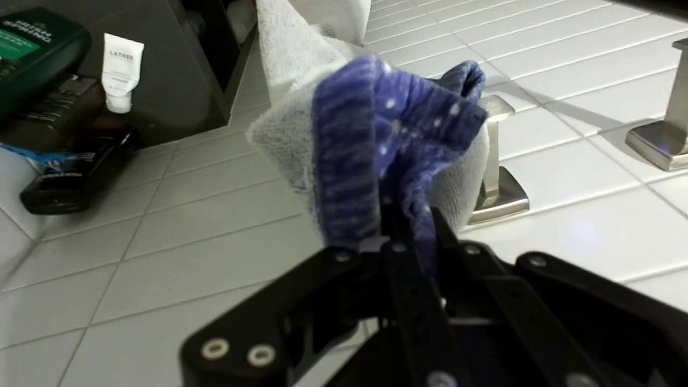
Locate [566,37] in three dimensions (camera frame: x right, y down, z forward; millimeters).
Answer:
(298, -210, 530)

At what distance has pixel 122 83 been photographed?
0.53m

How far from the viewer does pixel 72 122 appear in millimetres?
460

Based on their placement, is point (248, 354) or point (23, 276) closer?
point (248, 354)

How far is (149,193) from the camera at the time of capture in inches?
19.20

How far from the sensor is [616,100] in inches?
15.13

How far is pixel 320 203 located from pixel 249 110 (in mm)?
519

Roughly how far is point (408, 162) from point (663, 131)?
0.28 metres

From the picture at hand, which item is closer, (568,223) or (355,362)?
(355,362)

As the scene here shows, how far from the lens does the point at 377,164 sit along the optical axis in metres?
0.14

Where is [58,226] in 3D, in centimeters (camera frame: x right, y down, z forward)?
(-34.5, 4.0, 47.5)

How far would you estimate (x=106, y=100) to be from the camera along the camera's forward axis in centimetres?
53.3

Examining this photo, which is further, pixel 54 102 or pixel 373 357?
pixel 54 102

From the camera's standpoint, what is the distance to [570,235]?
10.76 inches

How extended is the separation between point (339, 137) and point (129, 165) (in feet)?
1.74

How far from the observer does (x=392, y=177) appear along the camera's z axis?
151 millimetres

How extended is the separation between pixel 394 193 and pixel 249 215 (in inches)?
10.69

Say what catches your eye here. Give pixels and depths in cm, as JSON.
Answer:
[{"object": "hook", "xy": [497, 183], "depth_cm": 29.8}, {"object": "cloth", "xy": [346, 151], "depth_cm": 13.7}, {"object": "white tube", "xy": [122, 72], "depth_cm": 52.2}]
